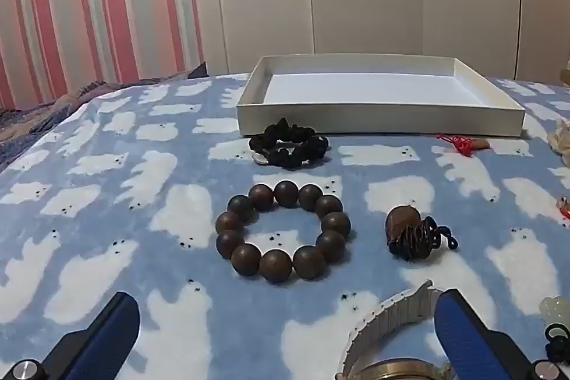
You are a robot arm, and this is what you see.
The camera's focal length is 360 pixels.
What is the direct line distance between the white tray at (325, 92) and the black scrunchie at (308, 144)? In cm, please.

19.3 cm

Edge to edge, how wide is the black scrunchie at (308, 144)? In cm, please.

6.6 cm

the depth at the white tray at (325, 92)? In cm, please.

48.5 cm

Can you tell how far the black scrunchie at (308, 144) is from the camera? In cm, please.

32.3 cm

